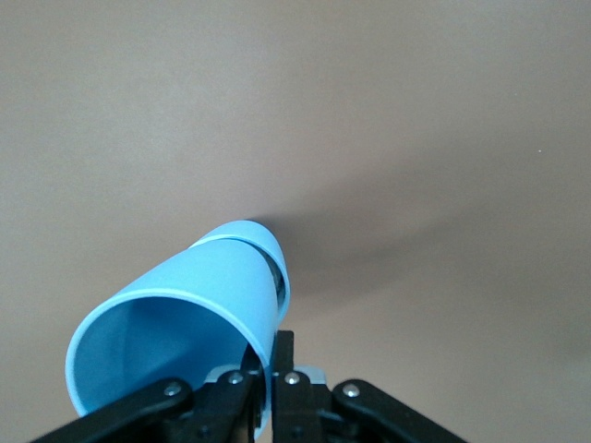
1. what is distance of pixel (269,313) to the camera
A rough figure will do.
about 15 cm
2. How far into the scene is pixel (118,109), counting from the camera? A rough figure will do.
about 31 cm
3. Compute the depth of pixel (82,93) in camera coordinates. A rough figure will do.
about 30 cm
